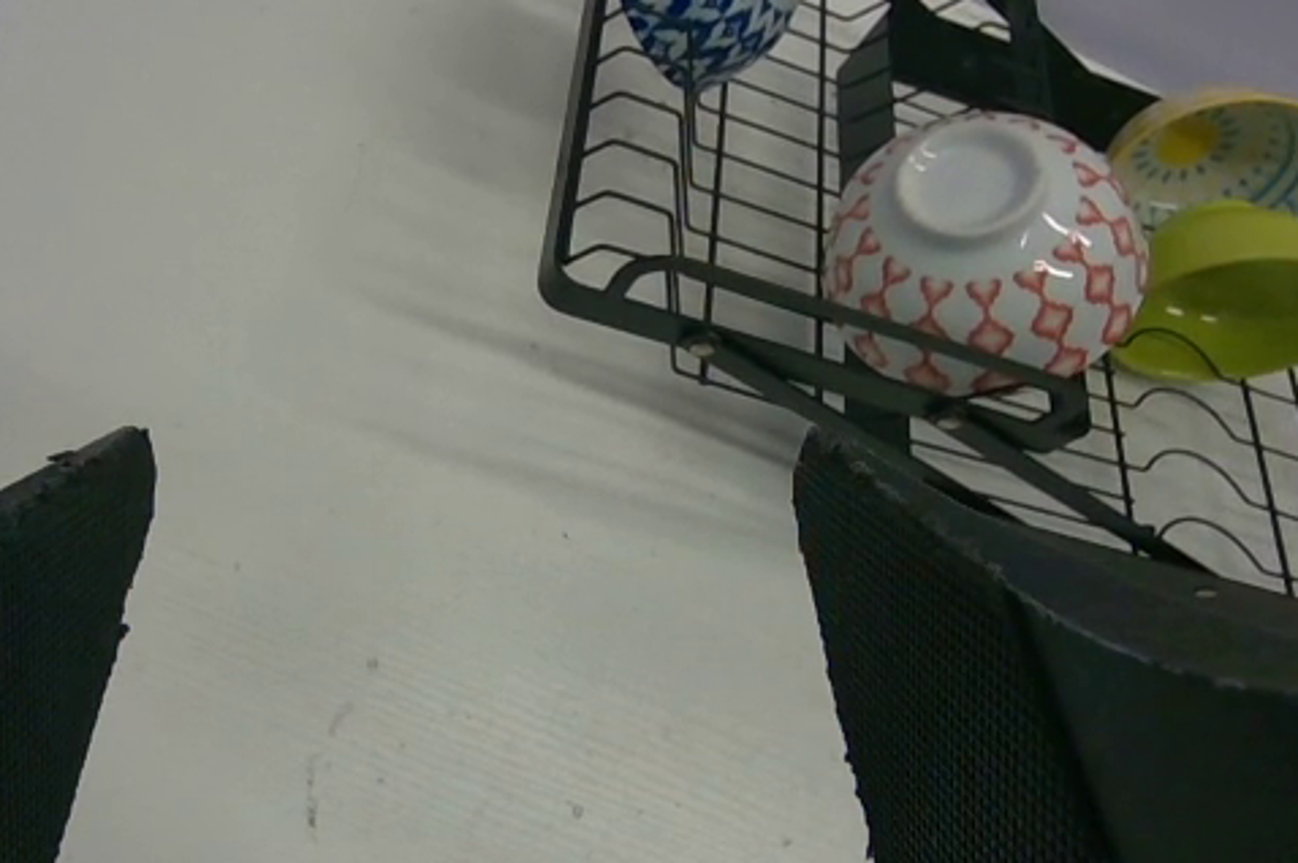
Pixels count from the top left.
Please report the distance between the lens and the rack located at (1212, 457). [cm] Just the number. 53.0
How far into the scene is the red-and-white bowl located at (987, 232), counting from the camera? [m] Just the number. 0.353
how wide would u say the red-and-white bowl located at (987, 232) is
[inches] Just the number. 4.2
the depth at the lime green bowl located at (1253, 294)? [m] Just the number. 0.511
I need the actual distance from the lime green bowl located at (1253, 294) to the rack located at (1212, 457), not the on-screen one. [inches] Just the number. 3.3
